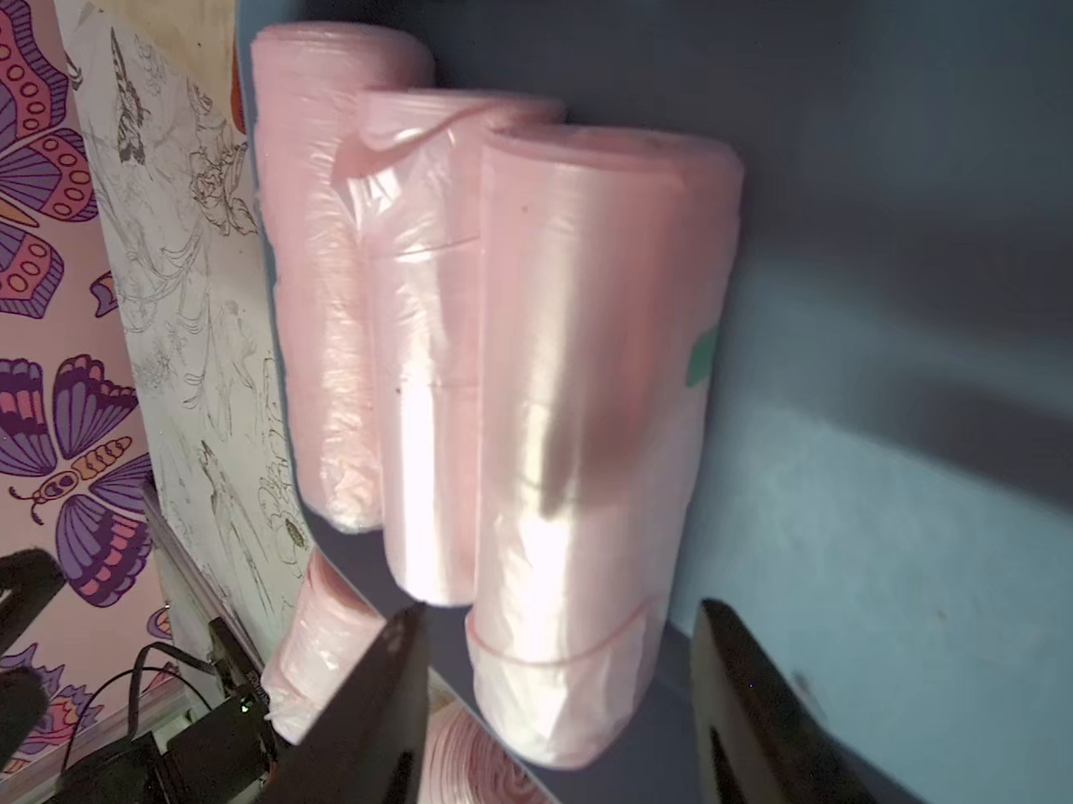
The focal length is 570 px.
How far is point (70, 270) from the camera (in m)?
0.549
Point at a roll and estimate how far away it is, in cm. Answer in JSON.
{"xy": [319, 64], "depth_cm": 13.8}
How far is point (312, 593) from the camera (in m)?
0.210
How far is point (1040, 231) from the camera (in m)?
0.088
